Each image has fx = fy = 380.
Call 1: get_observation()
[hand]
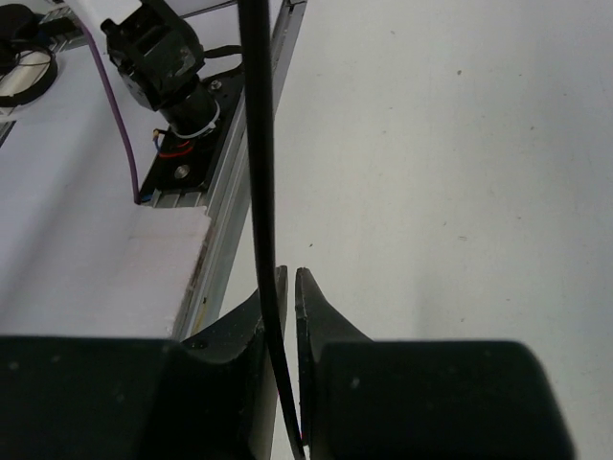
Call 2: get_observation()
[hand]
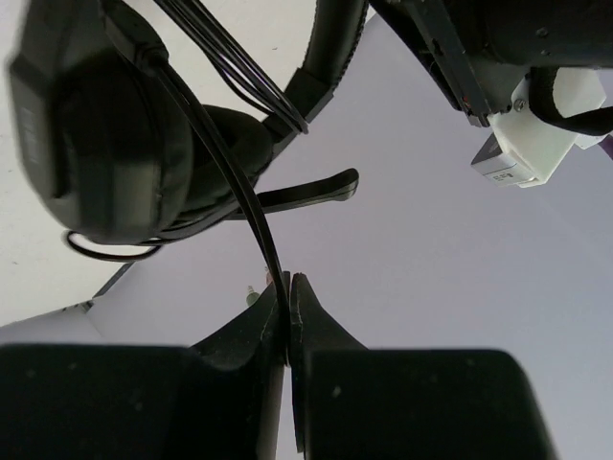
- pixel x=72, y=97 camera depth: 136 mm
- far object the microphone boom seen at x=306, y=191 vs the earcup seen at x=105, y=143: the microphone boom
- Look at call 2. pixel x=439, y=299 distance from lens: 665 mm
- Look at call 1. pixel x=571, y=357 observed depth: 234 mm
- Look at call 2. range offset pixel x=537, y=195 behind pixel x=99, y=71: 482 mm
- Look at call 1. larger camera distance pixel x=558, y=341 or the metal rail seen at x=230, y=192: the metal rail seen at x=230, y=192
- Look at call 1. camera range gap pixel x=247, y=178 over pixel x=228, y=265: 67 mm
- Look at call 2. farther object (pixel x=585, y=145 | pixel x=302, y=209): pixel x=302, y=209
